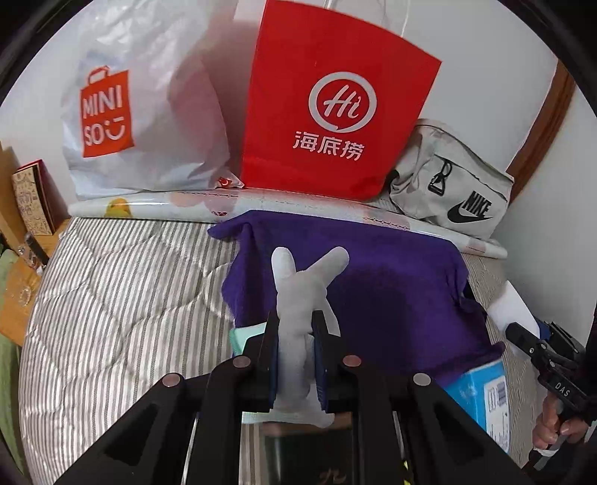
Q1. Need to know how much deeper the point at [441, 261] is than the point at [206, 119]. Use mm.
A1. 90

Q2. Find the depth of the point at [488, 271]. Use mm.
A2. 380

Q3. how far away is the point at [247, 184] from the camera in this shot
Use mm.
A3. 327

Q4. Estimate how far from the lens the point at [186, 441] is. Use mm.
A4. 51

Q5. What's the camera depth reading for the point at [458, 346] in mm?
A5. 241

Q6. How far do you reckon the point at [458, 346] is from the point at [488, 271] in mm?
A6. 270

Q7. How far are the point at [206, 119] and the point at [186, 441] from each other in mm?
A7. 289

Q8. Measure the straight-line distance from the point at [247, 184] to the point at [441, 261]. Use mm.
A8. 323

